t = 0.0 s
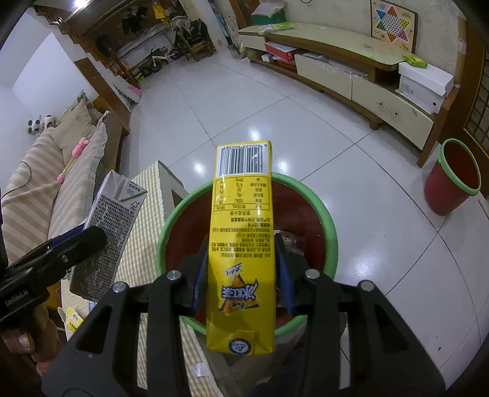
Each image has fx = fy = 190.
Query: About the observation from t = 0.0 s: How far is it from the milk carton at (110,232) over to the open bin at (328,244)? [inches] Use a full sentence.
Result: The direct distance between the milk carton at (110,232) and the open bin at (328,244) works out to 8.2 inches.
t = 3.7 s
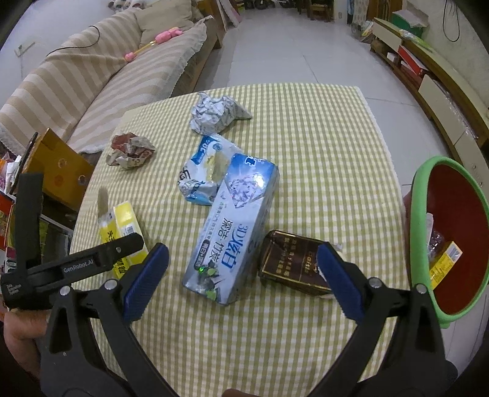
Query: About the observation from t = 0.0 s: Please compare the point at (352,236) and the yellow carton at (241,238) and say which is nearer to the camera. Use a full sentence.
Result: For the point at (352,236) versus the yellow carton at (241,238), closer to the camera is the yellow carton at (241,238).
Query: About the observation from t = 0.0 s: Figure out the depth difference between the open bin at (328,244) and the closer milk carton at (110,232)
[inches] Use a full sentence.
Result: The extra depth of the open bin at (328,244) over the milk carton at (110,232) is 2.8 inches.
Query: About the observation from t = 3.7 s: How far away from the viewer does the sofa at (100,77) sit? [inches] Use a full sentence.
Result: Seen from the camera, the sofa at (100,77) lies at a depth of 28.9 inches.
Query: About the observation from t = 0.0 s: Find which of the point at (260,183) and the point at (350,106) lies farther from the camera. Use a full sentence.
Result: In terms of distance to the camera, between the point at (260,183) and the point at (350,106) the larger belongs to the point at (350,106).
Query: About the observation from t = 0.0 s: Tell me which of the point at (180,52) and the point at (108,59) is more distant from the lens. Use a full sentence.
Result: Comparing how far the point at (180,52) and the point at (108,59) are from the camera, the farther is the point at (180,52).
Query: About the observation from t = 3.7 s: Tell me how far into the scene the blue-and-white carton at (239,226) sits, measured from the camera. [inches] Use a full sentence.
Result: In camera coordinates, the blue-and-white carton at (239,226) has a depth of 6.6 inches.
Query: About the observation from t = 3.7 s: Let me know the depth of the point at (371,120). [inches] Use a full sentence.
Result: Seen from the camera, the point at (371,120) lies at a depth of 9.3 inches.
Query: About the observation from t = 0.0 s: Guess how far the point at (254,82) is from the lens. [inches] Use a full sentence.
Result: The camera depth at the point at (254,82) is 54.3 inches.
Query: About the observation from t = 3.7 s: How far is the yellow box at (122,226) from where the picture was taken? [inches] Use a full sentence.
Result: The estimated depth of the yellow box at (122,226) from the camera is 7.3 inches.
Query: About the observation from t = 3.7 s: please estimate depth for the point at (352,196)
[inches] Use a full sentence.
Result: The point at (352,196) is at a depth of 7.6 inches.
